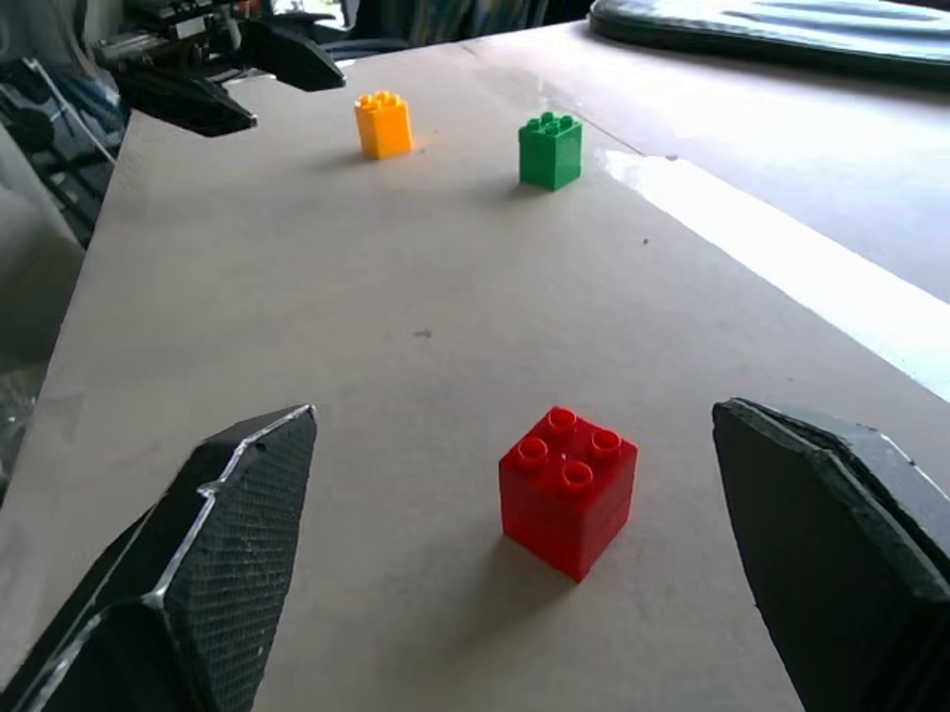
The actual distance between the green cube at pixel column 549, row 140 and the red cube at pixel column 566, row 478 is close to 10 inches.
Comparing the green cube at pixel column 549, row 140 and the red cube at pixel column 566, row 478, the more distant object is the green cube.
